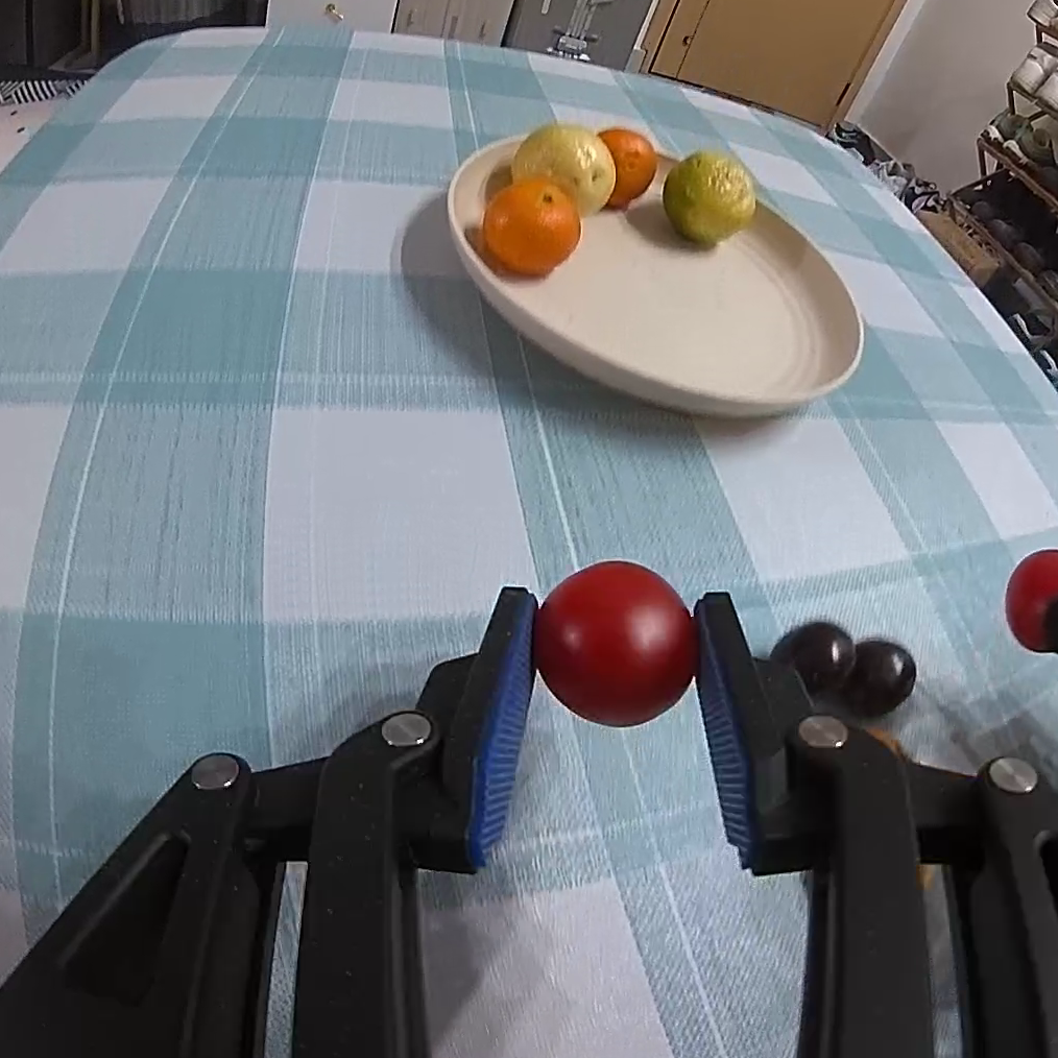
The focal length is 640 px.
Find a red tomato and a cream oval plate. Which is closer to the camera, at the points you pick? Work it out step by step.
Red tomato: pixel (618, 624), depth ≈ 10.3 cm
Cream oval plate: pixel (696, 311), depth ≈ 32.6 cm
Comparison: 10.3 < 32.6
Answer: red tomato
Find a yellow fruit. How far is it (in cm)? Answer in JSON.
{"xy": [566, 165], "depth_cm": 29.8}
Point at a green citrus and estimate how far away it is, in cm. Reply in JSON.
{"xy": [708, 196], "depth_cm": 34.0}
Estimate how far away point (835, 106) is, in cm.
255.6
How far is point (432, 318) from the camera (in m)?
0.265
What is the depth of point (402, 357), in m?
0.246
